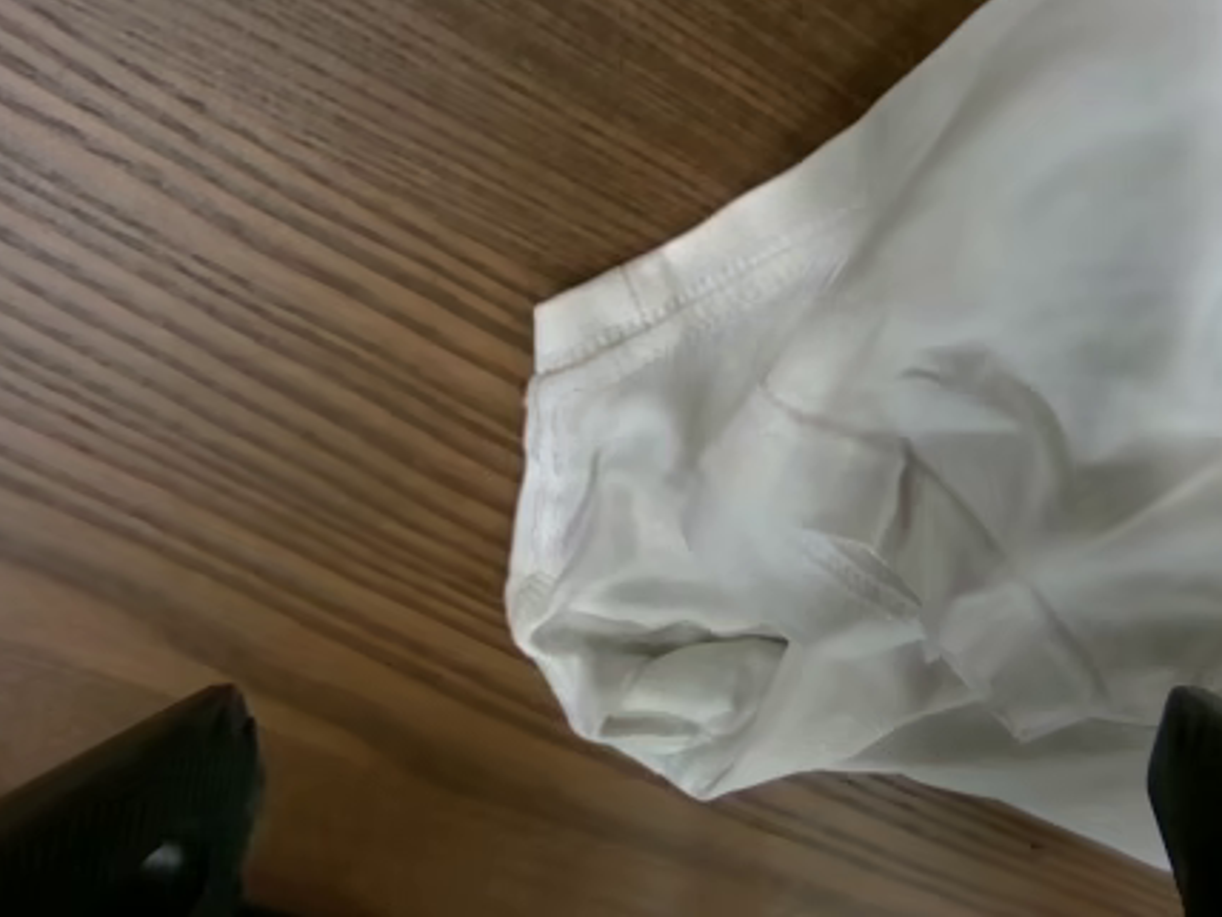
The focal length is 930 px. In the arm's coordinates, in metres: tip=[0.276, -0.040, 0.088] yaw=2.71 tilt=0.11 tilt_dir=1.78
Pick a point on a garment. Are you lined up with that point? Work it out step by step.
Garment: pixel (1100, 407)
Where the gripper would land: (675, 312)
Error right in the picture ≈ 0.088 m
Error up in the picture ≈ -0.021 m
Picture right, in the arm's axes = (cos(yaw), sin(yaw)) = (cos(2.71), sin(2.71)) = (-0.908, 0.418)
Picture up, in the arm's axes = (-sin(yaw), cos(yaw)) = (-0.418, -0.908)
Move = error right * picture right + error up * picture up = 0.088 * (-0.908, 0.418) + (-0.021) * (-0.418, -0.908) = (-0.071, 0.056) m
Target = tip + move = (0.276, -0.040) + (-0.071, 0.056) = (0.205, 0.016) m
Length of the move = sqrt((-0.071)^2 + 0.056^2) = 0.090 m
Lined up (within 0.02 m)? 0.090 >= 0.02, so no
